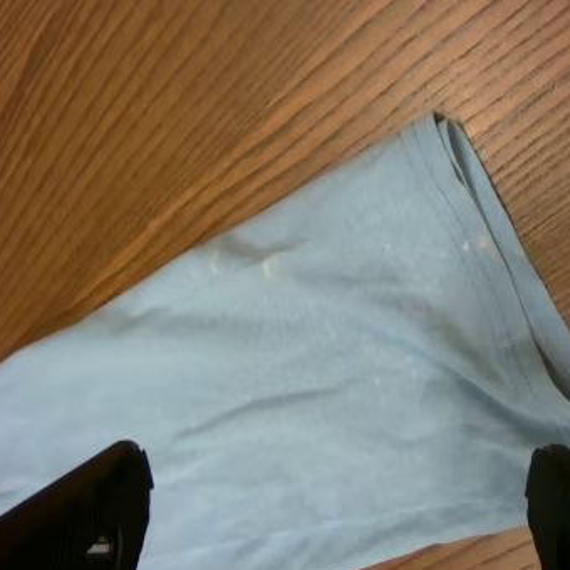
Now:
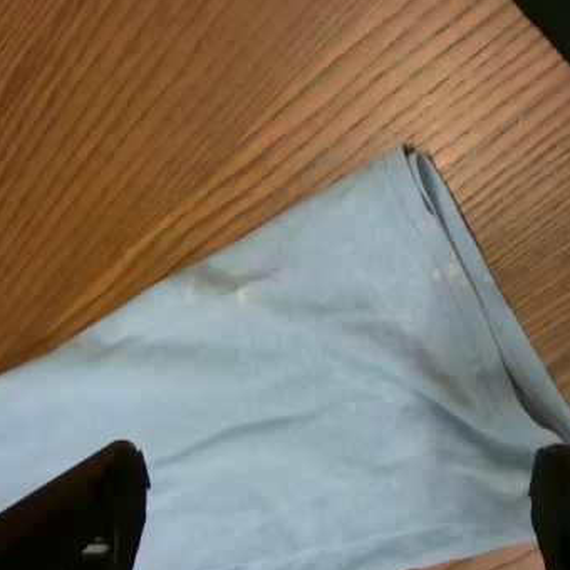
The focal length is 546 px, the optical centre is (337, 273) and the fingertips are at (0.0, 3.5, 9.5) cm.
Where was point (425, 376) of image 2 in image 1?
[452, 350]
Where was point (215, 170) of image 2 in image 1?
[239, 139]
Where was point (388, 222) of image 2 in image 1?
[416, 192]
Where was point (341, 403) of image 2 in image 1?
[365, 377]
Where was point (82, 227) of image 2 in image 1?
[106, 198]
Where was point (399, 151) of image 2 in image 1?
[429, 119]
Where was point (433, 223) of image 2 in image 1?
[463, 193]
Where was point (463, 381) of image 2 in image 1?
[492, 356]
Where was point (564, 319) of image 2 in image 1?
out of view
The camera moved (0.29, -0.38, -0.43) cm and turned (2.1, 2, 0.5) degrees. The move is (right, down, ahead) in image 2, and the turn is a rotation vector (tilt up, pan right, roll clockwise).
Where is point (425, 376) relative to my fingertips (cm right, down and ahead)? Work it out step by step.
In image 1: (452, 350)
Lens distortion: small
With the camera's turn undone = (452, 350) rotated by (-2.1, -2, -0.5) degrees = (434, 369)
Disparity in x = 434 - 425 = 9 px, too small to triangulate
Estimated depth ≈ 24.4 cm
Right of the camera = (x - centre x) · depth / focal length = (425 - 337) · 24.4 / 546 = 3.9 cm
Down from the camera = (y - centre y) · depth / focal length = (376 - 273) · 24.4 / 546 = 4.6 cm
Offset = (right, down, depth) - fingertips = (3.9, 4.6, 24.4) - (0.0, 3.5, 9.5) = (3.9, 1.1, 14.9) cm
Would closing now pinch that exact spot? no
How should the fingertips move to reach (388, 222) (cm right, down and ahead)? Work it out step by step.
In image 1: (416, 192)
Lens distortion: small
With the camera's turn undone = (416, 192) rotated by (-2.1, -2, -0.5) degrees = (396, 212)
Disparity in y = 212 - 222 = -10 px
Pixels from centre = 212 - 273 = -61 px
Depth = (focal length · move down - pixels from centre · move ahead) / disparity = (546 · (-0.38) - (-61) · (-0.43)) / (-10) = (-207.48 - 26.23) / (-10) = -233.71 / (-10) = 23.4 cm
Right of the camera = (x - centre x) · depth / focal length = (388 - 337) · 23.4 / 546 = 2.2 cm
Down from the camera = (y - centre y) · depth / focal length = (222 - 273) · 23.4 / 546 = -2.2 cm
Offset = (right, down, depth) - fingertips = (2.2, -2.2, 23.4) - (0.0, 3.5, 9.5) = (2.2, -5.7, 13.9) cm
Would closing now pinch that exact spot? no
